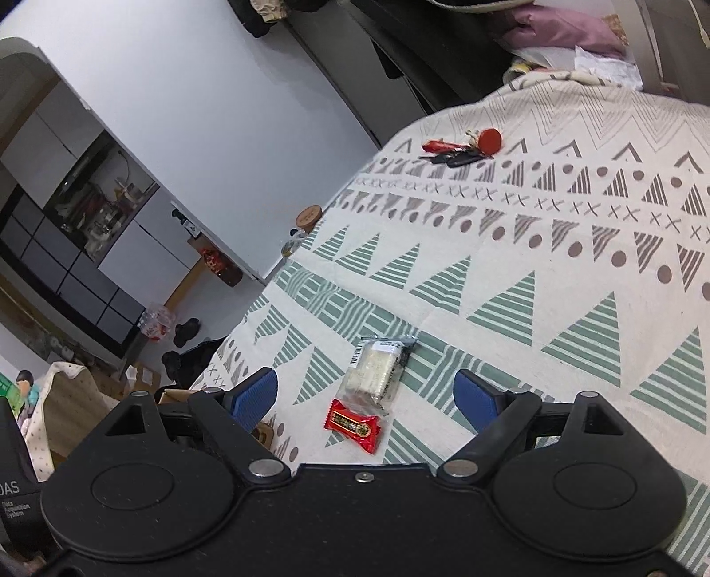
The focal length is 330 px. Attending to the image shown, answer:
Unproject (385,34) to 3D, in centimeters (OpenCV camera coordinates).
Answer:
(4.6, -56.1, 56.3)

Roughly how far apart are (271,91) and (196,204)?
0.62 m

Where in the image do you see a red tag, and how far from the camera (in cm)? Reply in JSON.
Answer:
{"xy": [490, 141], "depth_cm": 42.7}

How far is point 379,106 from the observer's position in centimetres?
139.8

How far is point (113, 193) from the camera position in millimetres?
2205

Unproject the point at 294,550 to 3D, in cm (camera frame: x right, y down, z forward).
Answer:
(-1.0, 3.8, 3.7)

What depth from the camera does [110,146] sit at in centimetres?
199.3

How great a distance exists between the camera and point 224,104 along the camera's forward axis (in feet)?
3.87

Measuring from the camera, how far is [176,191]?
46.90 inches

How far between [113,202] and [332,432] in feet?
9.59

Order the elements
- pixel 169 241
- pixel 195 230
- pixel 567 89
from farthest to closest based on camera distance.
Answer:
pixel 169 241, pixel 195 230, pixel 567 89

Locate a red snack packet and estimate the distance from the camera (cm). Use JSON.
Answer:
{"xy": [353, 425], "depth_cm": 28.7}

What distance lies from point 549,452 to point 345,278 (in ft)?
1.35

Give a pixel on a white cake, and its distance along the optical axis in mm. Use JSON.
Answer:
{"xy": [377, 369], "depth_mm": 304}

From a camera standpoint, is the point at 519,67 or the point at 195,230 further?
the point at 195,230

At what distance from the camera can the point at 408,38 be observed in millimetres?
520

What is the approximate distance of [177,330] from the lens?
69.66 inches

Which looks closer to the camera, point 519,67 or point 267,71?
point 519,67

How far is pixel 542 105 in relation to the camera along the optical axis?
396 millimetres

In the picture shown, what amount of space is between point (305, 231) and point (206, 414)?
4.705 ft
